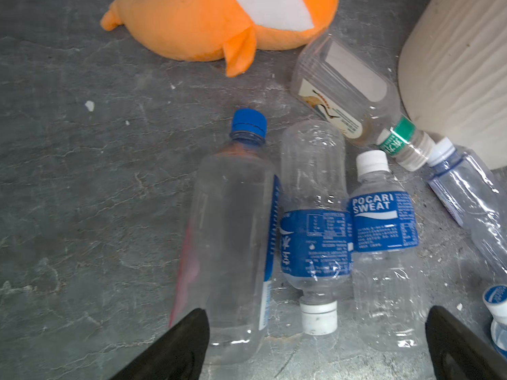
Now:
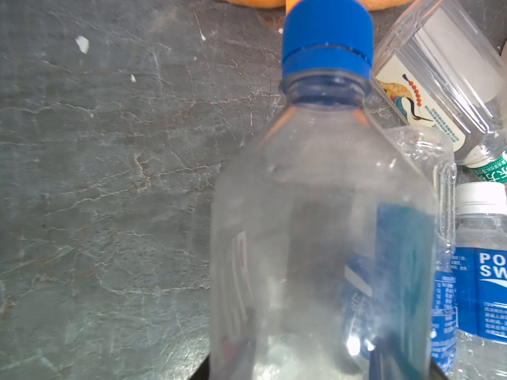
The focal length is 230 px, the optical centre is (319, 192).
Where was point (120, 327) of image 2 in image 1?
[139, 290]
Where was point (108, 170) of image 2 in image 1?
[117, 187]
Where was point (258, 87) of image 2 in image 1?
[217, 114]
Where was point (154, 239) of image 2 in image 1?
[156, 228]
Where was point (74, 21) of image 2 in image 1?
[82, 91]
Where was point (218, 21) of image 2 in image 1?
[182, 74]
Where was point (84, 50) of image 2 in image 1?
[91, 109]
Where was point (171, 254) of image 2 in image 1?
[168, 237]
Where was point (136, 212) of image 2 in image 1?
[140, 212]
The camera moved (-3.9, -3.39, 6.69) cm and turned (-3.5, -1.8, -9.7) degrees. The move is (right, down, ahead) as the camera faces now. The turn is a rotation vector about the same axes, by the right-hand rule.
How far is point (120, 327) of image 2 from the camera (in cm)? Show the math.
In image 1: (139, 290)
Lens distortion: small, but non-square pixels can throw off triangulation
Depth by eye: about 13.2 cm
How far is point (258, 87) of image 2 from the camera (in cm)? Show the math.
In image 1: (217, 114)
Lens distortion: small, but non-square pixels can throw off triangulation
Depth by eye: about 17.0 cm
